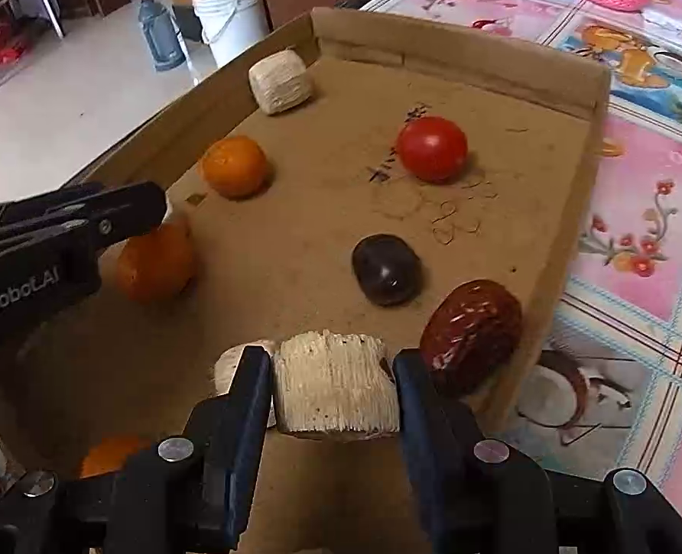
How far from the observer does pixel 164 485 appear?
0.07 metres

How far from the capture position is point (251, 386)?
0.334 feet

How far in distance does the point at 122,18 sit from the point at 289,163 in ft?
11.25

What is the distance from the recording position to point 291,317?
0.609 ft

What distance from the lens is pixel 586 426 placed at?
5.71 inches

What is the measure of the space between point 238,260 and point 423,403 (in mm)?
131

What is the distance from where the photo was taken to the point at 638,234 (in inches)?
7.44

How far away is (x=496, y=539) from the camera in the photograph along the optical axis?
59 mm

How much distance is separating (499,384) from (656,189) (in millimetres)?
148

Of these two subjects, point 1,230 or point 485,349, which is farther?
point 485,349

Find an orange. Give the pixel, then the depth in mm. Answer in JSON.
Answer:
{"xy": [155, 261], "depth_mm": 178}

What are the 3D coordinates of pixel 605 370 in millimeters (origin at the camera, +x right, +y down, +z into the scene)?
(100, 37, 156)

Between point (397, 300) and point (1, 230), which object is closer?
point (1, 230)

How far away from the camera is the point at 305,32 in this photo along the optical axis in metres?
0.29

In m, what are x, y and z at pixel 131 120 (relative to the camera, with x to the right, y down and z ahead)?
(-0.902, -0.663, 1.797)

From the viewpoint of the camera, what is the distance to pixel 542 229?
196 mm

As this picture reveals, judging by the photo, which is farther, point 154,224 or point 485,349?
point 154,224

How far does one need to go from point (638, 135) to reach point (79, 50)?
10.899 ft
